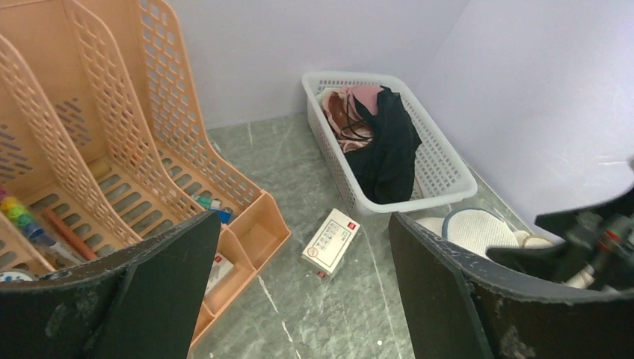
The physical width of the small white box seen at (324,250) comes out to 5.5 cm.
From where the picture was taken, the small white box seen at (324,250) is about 50.5 cm away.
